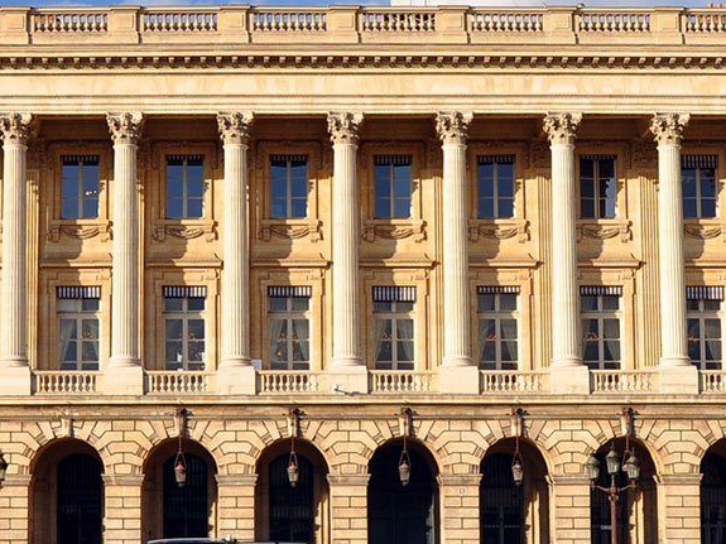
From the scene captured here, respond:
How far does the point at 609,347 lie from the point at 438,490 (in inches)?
276

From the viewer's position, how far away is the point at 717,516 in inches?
2400

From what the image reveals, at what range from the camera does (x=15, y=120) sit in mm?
58797

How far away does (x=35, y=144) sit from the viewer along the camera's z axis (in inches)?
2398

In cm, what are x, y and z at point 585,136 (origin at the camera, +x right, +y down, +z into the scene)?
(674, -410, 6159)

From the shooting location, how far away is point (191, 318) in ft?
201

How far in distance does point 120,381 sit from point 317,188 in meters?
8.97

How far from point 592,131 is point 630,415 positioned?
899 cm

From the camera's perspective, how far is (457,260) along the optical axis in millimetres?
59283

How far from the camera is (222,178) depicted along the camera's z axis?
61.3m

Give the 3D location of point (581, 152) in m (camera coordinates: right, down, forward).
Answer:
(6.70, -3.68, 62.27)

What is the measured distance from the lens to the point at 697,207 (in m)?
62.3

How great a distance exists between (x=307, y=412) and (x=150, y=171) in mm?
9537

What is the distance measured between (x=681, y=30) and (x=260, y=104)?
12593mm

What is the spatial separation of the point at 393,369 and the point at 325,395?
3.46 meters

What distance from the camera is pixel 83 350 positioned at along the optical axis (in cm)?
6082

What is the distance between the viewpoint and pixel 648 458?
2307 inches

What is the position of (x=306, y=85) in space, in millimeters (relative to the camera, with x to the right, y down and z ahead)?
(-1665, -5468, 59401)
